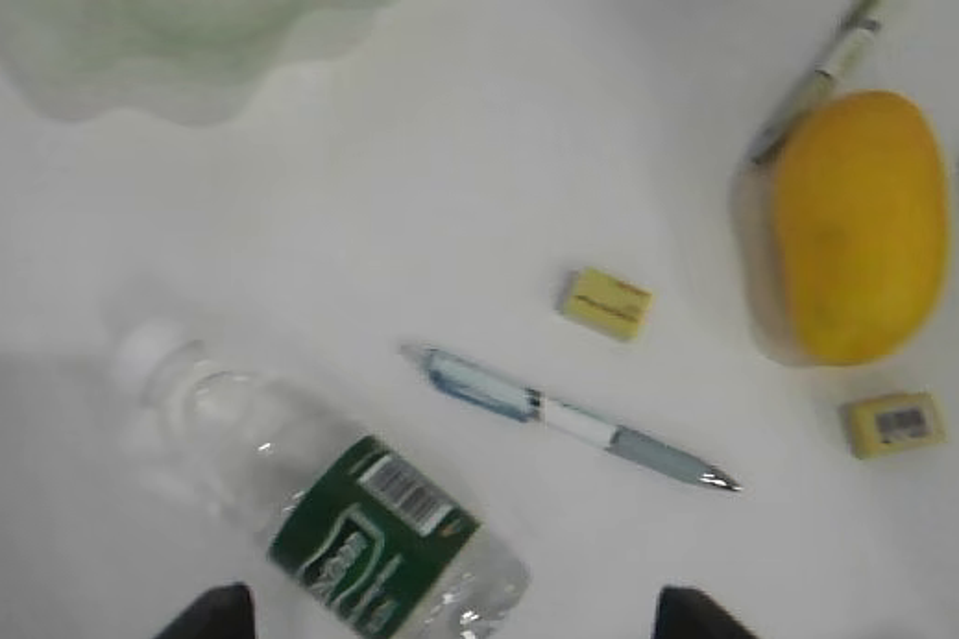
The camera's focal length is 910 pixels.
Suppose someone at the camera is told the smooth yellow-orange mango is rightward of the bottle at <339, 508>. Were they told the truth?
Yes.

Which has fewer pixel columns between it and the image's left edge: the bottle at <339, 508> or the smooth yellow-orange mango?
The bottle.

